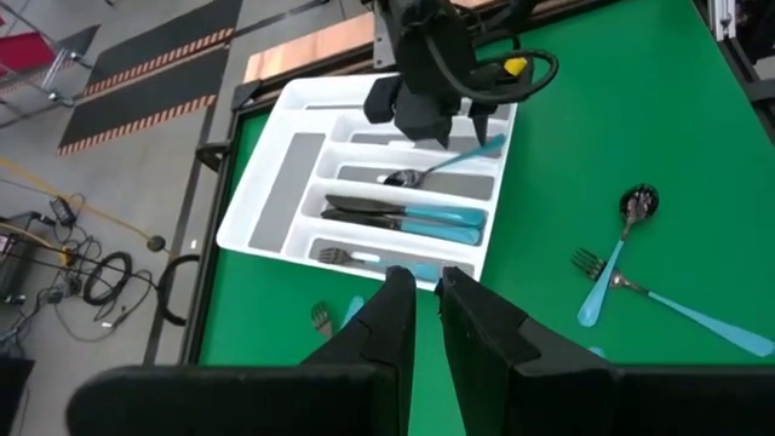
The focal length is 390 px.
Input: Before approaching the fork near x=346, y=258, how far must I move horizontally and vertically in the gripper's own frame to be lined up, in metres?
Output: 0.068 m left and 0.162 m down
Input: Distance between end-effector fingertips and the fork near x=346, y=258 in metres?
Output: 0.405 m
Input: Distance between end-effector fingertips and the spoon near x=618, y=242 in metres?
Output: 0.376 m
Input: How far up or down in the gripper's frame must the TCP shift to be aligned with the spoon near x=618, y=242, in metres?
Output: 0.105 m down
